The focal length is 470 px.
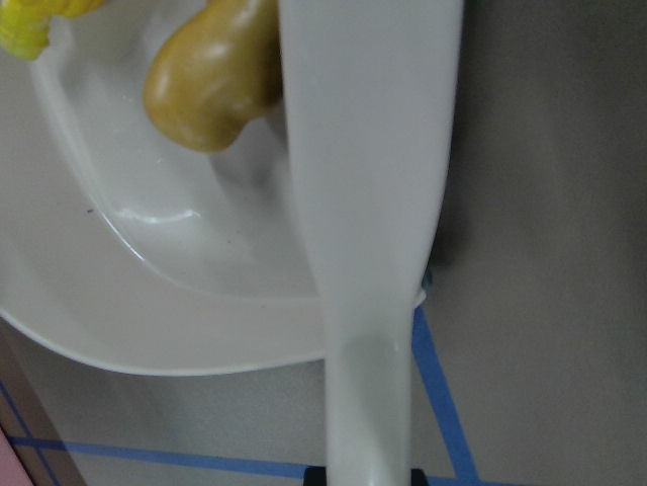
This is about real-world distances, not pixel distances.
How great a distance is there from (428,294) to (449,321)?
13mm

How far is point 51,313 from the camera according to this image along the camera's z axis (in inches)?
7.71

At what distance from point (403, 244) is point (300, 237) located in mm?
79

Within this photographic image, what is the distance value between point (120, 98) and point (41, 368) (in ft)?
0.80

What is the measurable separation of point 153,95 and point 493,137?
11.2 centimetres

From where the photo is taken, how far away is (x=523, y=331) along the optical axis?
0.17 m

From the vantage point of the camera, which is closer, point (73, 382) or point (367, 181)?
point (367, 181)

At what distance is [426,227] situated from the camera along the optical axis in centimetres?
12.1

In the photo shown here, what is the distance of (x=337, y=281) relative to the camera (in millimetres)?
123

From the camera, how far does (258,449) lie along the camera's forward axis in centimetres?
26.2

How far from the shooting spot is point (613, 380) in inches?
6.18

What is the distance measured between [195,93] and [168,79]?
0.035ft

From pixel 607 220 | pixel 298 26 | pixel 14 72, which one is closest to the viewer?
pixel 298 26

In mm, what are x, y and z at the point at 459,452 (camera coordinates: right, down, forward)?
(57, 89, 198)

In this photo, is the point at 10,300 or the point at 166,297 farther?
the point at 166,297

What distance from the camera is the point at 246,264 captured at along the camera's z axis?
212 mm

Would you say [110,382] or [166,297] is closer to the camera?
[166,297]

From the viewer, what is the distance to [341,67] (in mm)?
109

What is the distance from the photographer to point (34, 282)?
202 millimetres

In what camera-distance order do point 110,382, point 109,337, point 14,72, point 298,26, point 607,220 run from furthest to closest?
point 110,382, point 14,72, point 109,337, point 607,220, point 298,26

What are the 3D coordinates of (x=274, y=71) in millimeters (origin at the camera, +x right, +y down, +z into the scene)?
(-16, -53, 146)

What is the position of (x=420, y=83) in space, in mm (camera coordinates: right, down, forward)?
(23, -38, 112)

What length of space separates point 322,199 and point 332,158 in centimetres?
1.1
